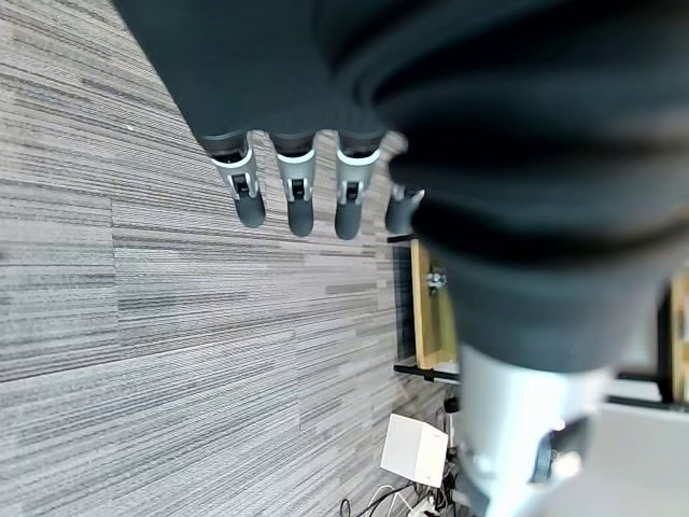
depth to the surface at column 229, row 377	31 inches
the surface at column 264, row 417 distance to camera	34 inches
distance from camera to the surface at column 93, row 58	23 inches
deeper object, the surface at column 304, row 475 vs the surface at column 648, row 488	The surface at column 648, row 488
measured distance the surface at column 477, row 420 to the surface at column 15, row 377	26 inches
farther from lens, the surface at column 15, row 377 or the surface at column 477, row 420	The surface at column 15, row 377
